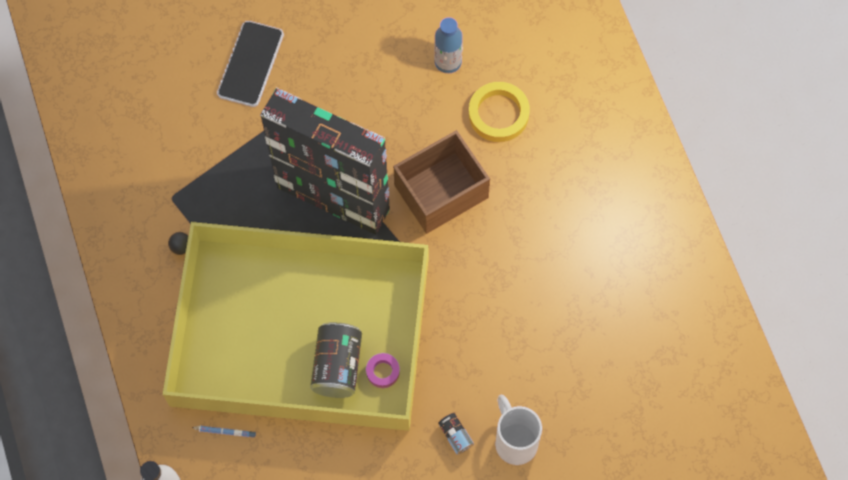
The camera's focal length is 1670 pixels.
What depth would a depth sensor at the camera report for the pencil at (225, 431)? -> 2.75 m or so.
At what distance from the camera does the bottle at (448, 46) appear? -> About 2.89 m.
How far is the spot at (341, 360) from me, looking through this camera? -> It's about 2.72 m away.
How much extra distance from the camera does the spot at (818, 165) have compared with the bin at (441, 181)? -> It's 0.76 m deeper.
